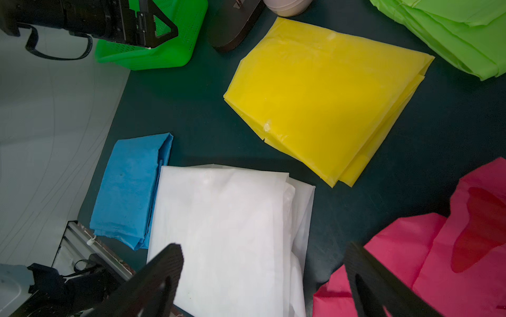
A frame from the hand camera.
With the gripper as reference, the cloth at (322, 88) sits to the right.
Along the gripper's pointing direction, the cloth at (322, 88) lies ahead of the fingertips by 21.8 centimeters.
